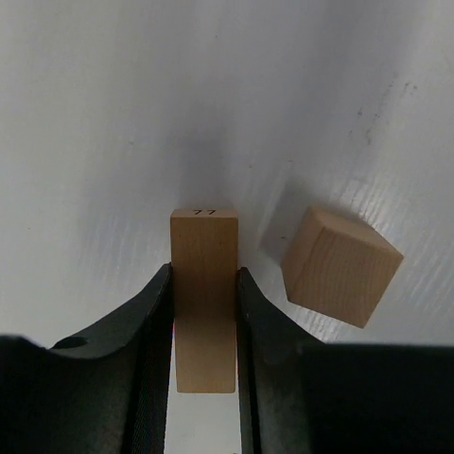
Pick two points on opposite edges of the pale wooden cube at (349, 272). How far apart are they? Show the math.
Physical span: about 3.8 cm
Endpoints: (290, 243), (384, 290)
Span in pixels = sqrt((384 - 290)^2 + (290 - 243)^2) = 105 px
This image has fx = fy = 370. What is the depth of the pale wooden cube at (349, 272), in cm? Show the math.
Depth = focal length * physical span / span in pixels = 370 * 3.8 / 105 = 13.4 cm
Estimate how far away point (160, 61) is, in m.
0.135
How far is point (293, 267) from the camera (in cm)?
13.7
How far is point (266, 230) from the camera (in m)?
0.151
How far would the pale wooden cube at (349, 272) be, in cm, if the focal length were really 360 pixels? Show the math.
Depth = focal length * physical span / span in pixels = 360 * 3.8 / 105 = 13.0 cm
